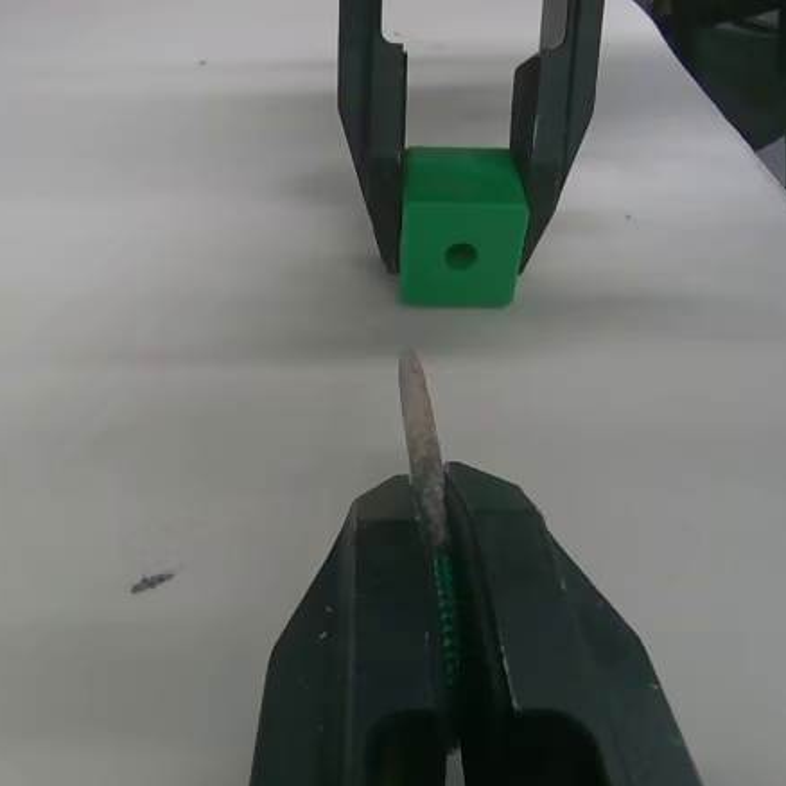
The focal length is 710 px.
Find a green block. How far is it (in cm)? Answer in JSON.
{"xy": [463, 201], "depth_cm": 15.7}
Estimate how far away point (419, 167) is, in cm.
16.9
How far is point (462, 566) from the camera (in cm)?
7.4
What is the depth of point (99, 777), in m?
0.100
